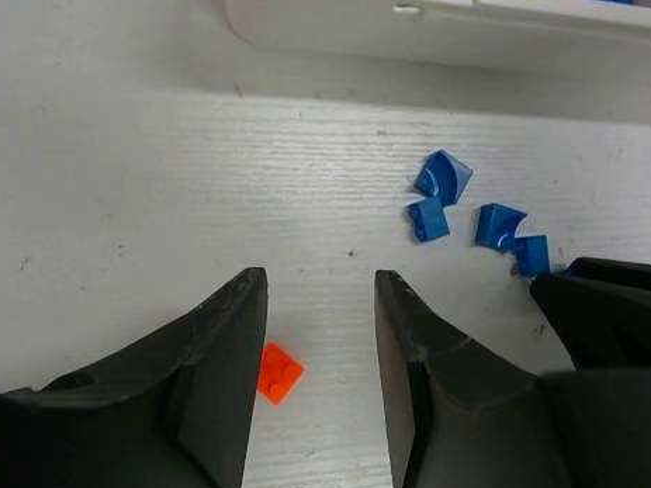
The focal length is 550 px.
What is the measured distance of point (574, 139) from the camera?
0.773 feet

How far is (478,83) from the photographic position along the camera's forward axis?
0.23 metres

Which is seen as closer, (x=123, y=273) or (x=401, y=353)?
(x=401, y=353)

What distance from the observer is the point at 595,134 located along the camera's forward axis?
0.783ft

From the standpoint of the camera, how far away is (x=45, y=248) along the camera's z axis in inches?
7.14

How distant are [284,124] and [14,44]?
0.09 metres

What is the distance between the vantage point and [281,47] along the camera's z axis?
202mm

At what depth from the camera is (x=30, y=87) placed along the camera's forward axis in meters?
0.18

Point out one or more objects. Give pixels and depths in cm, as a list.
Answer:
- orange brick [277, 371]: 19.6 cm

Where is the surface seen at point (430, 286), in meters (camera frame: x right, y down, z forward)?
(0.041, 0.016, 0.214)

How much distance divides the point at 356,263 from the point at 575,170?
4.29 inches

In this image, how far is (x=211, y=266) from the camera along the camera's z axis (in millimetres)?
194

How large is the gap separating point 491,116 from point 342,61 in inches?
2.64

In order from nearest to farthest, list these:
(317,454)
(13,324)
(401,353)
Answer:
1. (401,353)
2. (13,324)
3. (317,454)

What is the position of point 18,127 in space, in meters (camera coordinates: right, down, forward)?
(-0.100, -0.038, 0.181)

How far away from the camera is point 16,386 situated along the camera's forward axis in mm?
177

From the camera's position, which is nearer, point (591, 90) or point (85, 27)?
point (85, 27)

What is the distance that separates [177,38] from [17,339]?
114 mm
